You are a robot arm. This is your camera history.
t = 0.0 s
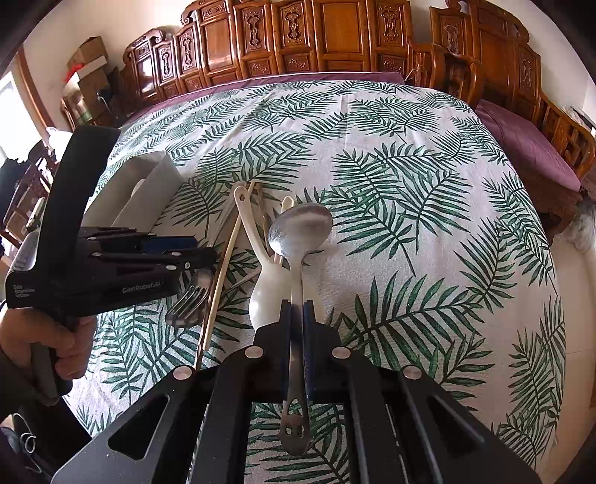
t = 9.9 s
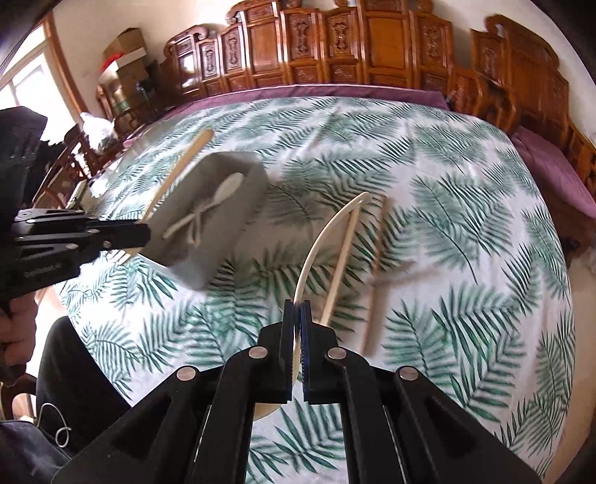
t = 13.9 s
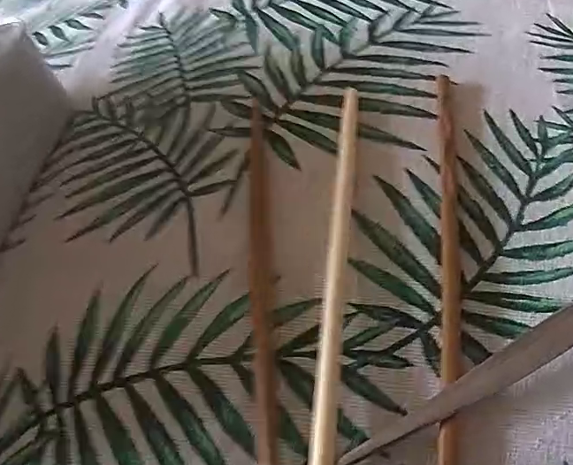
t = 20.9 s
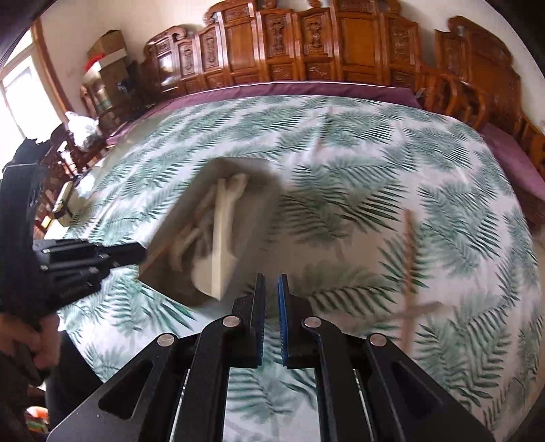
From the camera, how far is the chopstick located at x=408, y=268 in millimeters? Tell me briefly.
204 mm or so.

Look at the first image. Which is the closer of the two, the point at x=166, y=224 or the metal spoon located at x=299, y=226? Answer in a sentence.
It's the metal spoon located at x=299, y=226.

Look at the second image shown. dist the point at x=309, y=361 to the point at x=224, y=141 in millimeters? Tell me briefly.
roughly 536 mm

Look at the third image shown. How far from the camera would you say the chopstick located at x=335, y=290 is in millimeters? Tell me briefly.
156 mm from the camera.

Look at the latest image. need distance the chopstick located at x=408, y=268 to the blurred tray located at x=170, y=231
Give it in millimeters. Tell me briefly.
Roughly 301 mm in a straight line.

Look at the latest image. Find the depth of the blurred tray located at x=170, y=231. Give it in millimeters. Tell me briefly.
Maybe 254 mm.

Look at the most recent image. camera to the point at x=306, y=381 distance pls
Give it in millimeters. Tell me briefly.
161 mm, roughly.

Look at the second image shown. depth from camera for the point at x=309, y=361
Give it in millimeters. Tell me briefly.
Around 78 mm.

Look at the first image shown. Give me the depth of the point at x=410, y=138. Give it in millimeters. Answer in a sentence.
I'd estimate 282 mm.

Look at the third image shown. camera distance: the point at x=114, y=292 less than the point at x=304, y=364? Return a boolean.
false

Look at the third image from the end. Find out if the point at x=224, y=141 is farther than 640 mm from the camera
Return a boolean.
false

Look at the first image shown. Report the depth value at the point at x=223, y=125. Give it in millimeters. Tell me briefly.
Maybe 384 mm.

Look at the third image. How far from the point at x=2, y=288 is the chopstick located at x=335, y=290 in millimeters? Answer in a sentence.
My estimate is 130 mm.

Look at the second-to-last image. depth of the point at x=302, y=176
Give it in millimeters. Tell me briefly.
Close to 189 mm.

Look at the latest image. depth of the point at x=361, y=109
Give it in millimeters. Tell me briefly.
435 mm from the camera.

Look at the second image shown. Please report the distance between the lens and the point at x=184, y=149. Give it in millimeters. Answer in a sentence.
It's roughly 509 mm from the lens.

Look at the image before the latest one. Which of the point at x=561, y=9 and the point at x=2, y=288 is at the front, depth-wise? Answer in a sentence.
The point at x=2, y=288 is nearer.

